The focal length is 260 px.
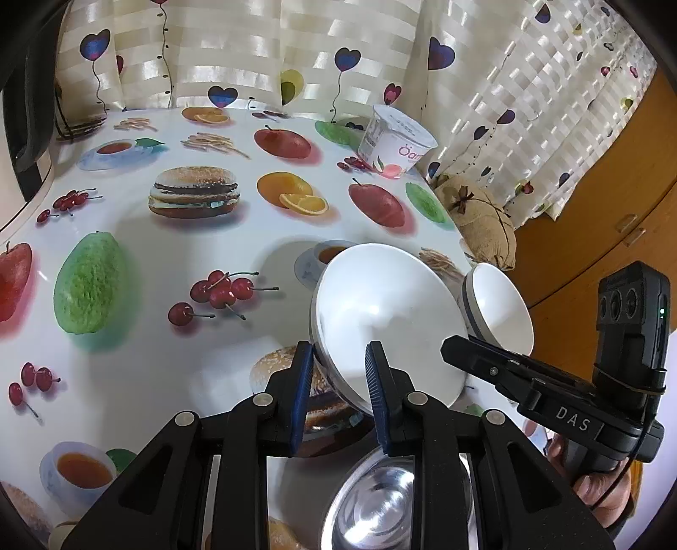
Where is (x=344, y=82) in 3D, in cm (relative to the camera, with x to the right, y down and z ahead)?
(1.4, -33.9, 34.2)

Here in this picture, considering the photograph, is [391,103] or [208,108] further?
[391,103]

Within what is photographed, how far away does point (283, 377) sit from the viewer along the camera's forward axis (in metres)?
0.094

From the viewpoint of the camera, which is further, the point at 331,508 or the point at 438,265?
the point at 438,265

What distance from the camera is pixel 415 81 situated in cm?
35.4

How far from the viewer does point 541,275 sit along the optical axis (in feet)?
2.501

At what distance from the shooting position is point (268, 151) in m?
0.297

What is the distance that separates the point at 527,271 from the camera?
0.815 metres

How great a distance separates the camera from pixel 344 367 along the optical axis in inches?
6.11

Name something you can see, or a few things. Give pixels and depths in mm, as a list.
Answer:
- yogurt tub (396, 146): 327 mm
- steel bowl (381, 504): 141 mm

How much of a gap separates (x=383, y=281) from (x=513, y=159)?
0.820 metres

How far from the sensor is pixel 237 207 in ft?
0.752

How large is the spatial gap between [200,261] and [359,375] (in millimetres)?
147

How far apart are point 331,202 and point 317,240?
0.219 feet

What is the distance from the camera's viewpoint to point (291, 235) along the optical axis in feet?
0.784

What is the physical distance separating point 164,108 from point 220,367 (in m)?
0.399

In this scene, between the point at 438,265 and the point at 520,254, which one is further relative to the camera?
the point at 520,254

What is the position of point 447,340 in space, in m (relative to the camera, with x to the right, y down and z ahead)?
(0.071, 0.036, 0.153)
